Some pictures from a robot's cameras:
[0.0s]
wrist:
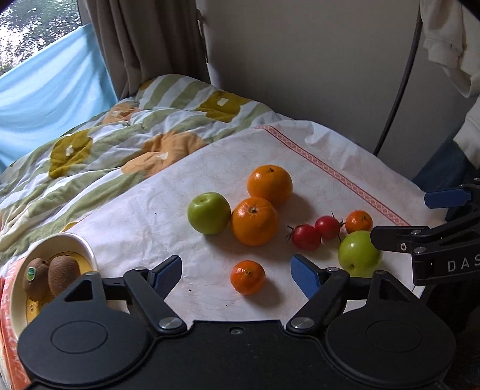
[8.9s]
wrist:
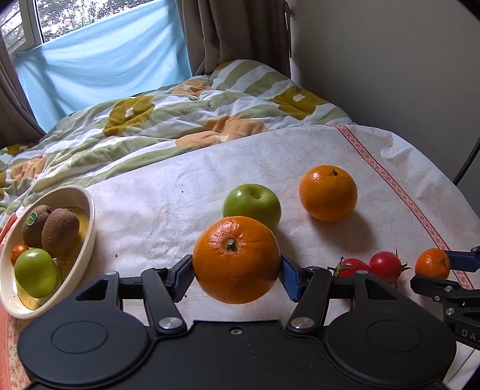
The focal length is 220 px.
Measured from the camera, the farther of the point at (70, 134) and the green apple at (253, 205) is the point at (70, 134).
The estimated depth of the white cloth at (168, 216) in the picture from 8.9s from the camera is 245 mm.
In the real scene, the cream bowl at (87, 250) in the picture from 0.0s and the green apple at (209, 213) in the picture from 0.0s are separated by 171 mm, point to point.
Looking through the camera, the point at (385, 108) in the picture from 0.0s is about 596 mm away.
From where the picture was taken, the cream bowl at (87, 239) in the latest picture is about 188 mm away.
